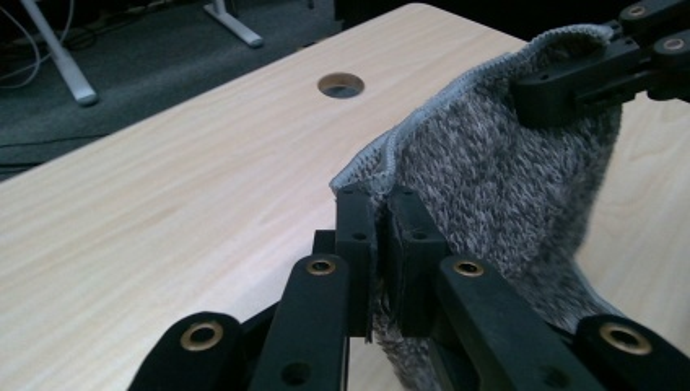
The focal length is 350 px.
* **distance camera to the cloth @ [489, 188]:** 15.3 centimeters
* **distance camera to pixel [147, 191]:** 27.4 centimeters
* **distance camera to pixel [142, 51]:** 165.4 centimeters
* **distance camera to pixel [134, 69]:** 155.5 centimeters
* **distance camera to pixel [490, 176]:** 15.2 centimeters
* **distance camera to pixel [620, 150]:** 32.5 centimeters
